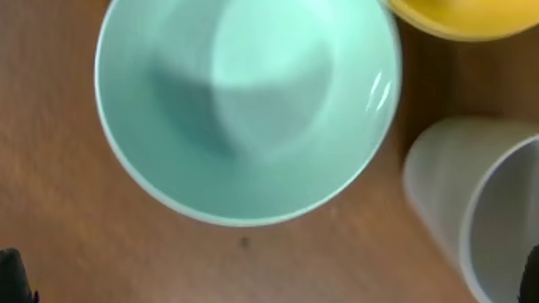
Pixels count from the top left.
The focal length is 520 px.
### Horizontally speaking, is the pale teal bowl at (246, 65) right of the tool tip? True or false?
False.

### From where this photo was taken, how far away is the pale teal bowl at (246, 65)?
24.8 centimetres.

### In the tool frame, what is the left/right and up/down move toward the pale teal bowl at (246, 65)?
Left: 1.7 centimetres and down: 2.5 centimetres.

